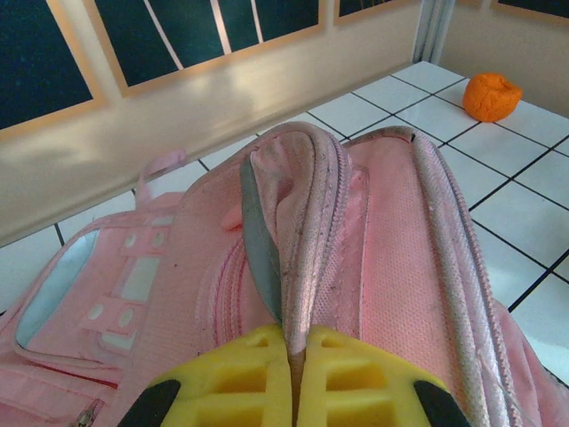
How far off is the backpack @ (382, 248) from whoever took this picture? I need it in centimetres. Return JSON.

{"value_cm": 12.1}

depth from camera for point (281, 99)
I need it in centimetres. Return JSON.

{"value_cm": 58.3}

Estimate how far from the lens point (72, 48) is. I need it in centimetres. Return JSON.

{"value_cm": 37.8}

distance from the backpack @ (382, 248) to point (387, 124)? I need it in centimetres. Return JSON.

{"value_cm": 47.3}

point (387, 124) or point (384, 174) nearer to camera
Return JSON.

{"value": "point (384, 174)"}

